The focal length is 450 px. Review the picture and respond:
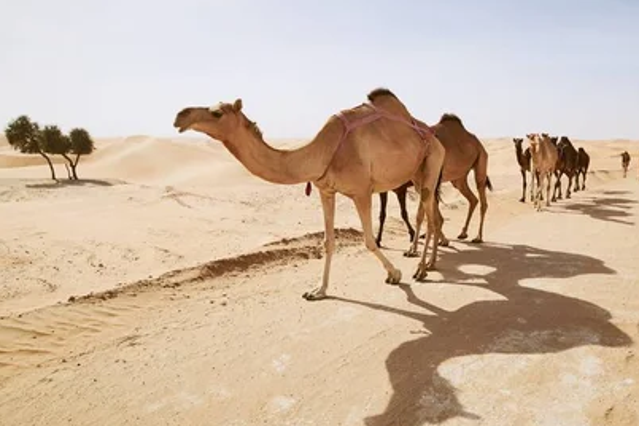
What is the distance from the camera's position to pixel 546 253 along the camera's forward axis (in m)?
8.17

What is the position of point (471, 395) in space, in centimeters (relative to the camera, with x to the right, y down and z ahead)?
(120, 142, 364)

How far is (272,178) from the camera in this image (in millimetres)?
5211

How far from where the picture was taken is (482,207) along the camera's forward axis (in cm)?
997

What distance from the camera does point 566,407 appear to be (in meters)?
3.39

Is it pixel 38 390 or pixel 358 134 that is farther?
pixel 358 134

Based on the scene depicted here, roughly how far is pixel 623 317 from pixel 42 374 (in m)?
5.94

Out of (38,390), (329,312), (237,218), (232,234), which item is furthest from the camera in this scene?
(237,218)

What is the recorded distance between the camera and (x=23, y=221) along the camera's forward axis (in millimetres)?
11240

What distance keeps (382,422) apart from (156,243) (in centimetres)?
726

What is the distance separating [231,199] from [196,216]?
5.15 metres

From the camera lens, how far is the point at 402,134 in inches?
242

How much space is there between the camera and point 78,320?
5527 millimetres

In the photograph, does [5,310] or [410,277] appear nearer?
[5,310]

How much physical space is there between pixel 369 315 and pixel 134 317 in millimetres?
2903

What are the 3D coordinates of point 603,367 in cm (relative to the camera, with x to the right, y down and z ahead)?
(244, 132, 391)

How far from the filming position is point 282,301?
19.8 ft

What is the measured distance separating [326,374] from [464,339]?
59.9 inches

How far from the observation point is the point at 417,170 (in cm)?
670

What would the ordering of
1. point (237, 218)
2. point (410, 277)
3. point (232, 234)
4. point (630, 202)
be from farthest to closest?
point (630, 202), point (237, 218), point (232, 234), point (410, 277)

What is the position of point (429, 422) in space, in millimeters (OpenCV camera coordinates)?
(797, 1487, 3342)

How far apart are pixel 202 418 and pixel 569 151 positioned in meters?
19.8

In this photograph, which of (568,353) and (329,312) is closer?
(568,353)
